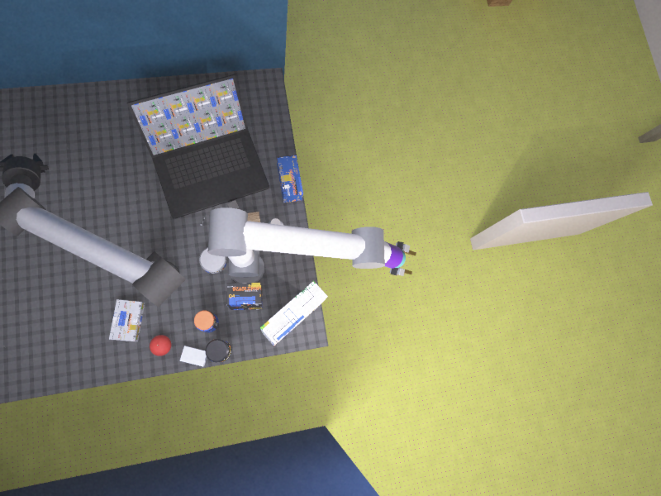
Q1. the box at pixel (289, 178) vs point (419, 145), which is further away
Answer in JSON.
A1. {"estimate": "point (419, 145)"}

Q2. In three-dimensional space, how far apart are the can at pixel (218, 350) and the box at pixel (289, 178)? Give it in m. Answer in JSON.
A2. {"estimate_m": 0.59}

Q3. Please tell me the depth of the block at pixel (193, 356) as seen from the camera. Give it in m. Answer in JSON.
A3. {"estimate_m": 1.40}

